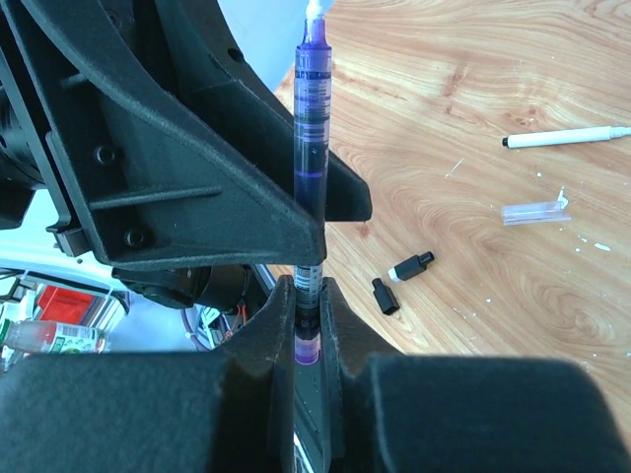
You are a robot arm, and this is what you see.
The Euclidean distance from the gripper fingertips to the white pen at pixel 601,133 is 249 mm.
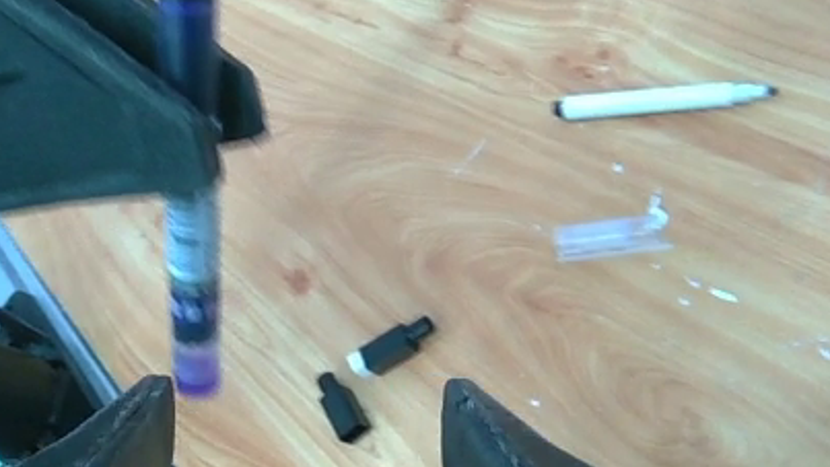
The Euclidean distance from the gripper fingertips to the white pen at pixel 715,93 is 245 mm.
